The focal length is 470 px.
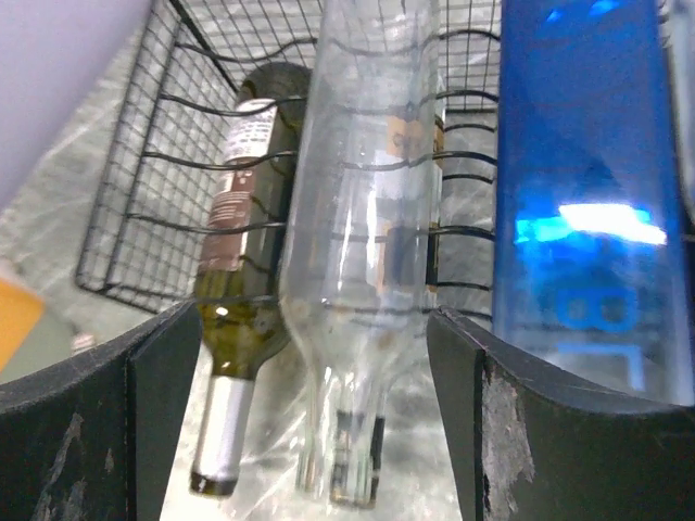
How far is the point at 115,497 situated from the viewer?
0.091 metres

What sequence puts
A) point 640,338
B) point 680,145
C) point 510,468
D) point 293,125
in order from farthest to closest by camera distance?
point 293,125, point 680,145, point 640,338, point 510,468

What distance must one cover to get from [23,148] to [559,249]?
51.4 cm

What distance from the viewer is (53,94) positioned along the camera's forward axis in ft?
1.552

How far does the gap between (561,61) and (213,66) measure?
10.19 inches

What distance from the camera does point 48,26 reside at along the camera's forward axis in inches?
17.43

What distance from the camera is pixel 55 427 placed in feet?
0.235

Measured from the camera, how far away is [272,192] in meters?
0.307

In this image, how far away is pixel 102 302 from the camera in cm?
39.5

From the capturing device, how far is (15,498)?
0.063 metres

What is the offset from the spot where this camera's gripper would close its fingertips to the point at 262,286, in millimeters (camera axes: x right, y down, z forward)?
(-44, -2, 150)

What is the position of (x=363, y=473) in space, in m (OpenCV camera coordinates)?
(0.008, 0.116, 0.257)

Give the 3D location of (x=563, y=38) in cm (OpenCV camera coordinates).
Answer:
(9.0, -9.3, 19.9)

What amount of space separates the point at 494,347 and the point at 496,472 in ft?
0.084

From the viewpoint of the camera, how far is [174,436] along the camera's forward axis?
4.91 inches

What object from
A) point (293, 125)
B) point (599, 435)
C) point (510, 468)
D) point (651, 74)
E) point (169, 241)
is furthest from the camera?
point (169, 241)

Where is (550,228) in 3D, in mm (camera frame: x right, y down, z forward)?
(74, -12, 175)

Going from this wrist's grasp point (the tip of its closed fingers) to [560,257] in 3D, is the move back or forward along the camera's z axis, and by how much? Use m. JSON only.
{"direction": "forward", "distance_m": 0.021}

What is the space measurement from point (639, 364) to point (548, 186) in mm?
70

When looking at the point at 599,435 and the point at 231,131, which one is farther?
the point at 231,131

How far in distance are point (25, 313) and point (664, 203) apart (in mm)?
331

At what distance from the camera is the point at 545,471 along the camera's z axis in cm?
6.8

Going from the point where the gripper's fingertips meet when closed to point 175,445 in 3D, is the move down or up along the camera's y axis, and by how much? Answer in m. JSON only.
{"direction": "down", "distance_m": 0.032}

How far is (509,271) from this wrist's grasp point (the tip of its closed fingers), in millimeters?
77

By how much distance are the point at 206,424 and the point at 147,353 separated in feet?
0.660

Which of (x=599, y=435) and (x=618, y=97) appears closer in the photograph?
(x=599, y=435)

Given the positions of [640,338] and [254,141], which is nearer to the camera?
[640,338]
